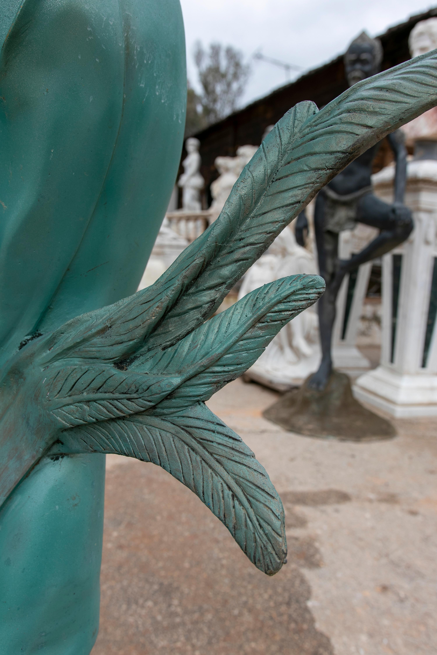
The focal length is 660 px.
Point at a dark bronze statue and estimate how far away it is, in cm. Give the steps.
Position in the image: (354, 207)
Endpoints: (322, 388), (380, 42)
Apparent size = √((380 - 322)² + (388 - 42)²) = 351 px
Real size ≈ 165.0 cm
Depth = focal length · real size / apparent size = 660 · 165.0 / 351 = 310.3 cm
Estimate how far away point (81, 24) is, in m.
1.25
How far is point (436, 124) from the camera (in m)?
3.27
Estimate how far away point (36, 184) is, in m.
1.28
